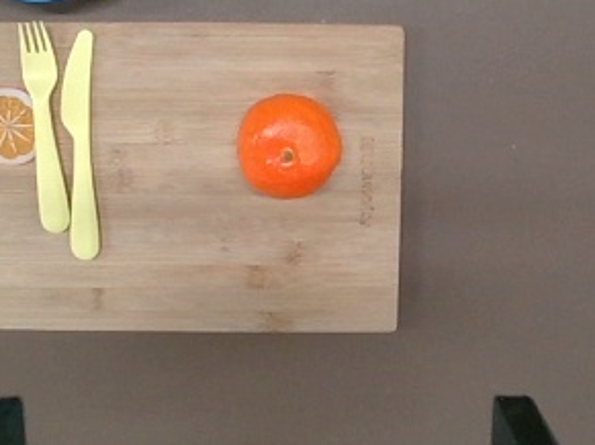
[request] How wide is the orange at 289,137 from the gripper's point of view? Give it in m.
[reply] 0.071 m
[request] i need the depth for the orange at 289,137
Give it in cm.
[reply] 54.1 cm
